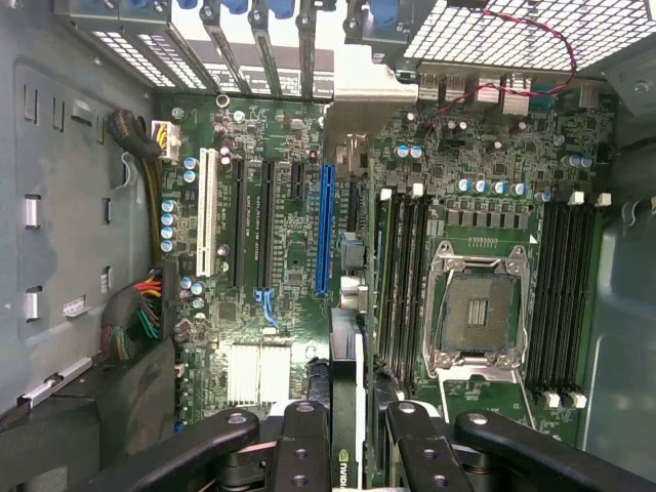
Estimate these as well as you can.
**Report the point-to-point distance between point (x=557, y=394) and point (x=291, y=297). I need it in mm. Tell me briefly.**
Looks like 207mm.

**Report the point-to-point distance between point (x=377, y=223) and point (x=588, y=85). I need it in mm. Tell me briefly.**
Looks like 165mm.

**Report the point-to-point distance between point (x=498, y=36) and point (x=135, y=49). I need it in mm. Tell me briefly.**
Looks like 184mm.

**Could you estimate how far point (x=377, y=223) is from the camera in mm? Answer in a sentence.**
It's 285mm away.

